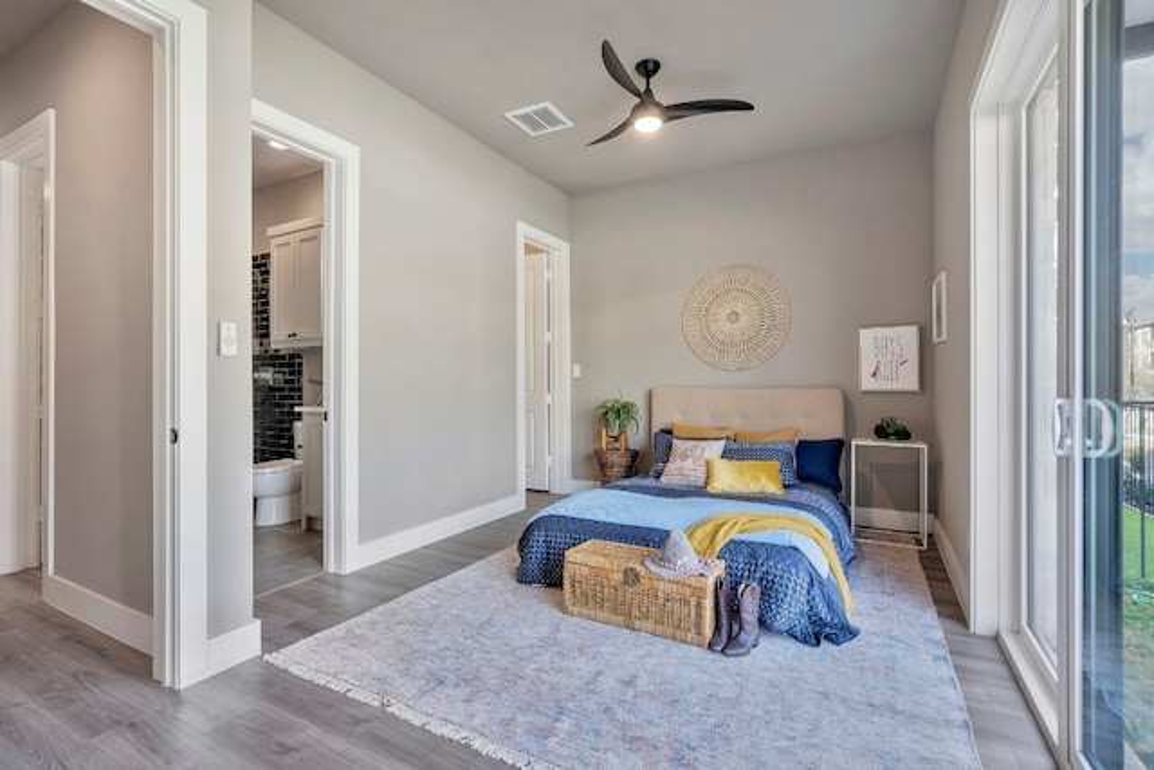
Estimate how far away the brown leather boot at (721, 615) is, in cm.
234.0
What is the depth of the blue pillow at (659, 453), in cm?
444.9
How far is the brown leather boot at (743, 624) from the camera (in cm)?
229.7
